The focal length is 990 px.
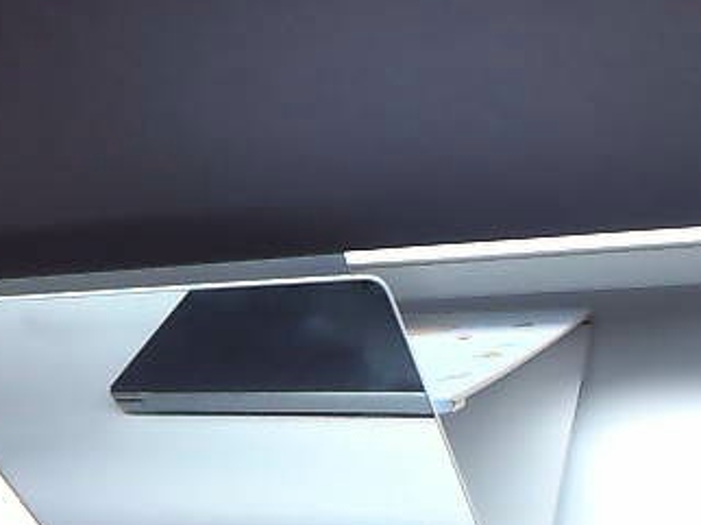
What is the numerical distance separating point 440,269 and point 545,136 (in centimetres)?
15.5

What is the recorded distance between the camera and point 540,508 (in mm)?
486

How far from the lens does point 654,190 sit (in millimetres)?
546

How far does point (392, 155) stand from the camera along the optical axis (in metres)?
0.571

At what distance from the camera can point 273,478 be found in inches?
14.66

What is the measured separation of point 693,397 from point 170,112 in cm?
33.5

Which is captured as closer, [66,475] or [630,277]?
[66,475]

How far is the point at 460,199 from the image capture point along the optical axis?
1.920ft

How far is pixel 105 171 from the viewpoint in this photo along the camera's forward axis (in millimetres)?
637

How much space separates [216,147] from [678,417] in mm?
306

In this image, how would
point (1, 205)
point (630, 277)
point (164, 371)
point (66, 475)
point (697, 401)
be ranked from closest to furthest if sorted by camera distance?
point (164, 371) → point (66, 475) → point (697, 401) → point (630, 277) → point (1, 205)

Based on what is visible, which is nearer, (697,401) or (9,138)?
(697,401)

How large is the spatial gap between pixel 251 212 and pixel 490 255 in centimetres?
15.9

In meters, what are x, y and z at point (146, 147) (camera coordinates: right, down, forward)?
(-0.122, -0.070, 0.614)

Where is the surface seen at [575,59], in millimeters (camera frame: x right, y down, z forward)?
(115, -104, 495)

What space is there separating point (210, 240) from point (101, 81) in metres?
0.129

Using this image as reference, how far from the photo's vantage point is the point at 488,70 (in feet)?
1.684

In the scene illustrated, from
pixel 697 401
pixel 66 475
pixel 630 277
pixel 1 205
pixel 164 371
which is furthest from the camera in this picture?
pixel 1 205

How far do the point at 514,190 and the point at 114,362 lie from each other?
0.287m

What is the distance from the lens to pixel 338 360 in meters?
0.325

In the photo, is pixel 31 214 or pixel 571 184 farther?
pixel 31 214

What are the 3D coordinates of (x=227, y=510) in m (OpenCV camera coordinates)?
(-0.046, 0.094, 0.395)

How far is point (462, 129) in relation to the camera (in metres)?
0.546
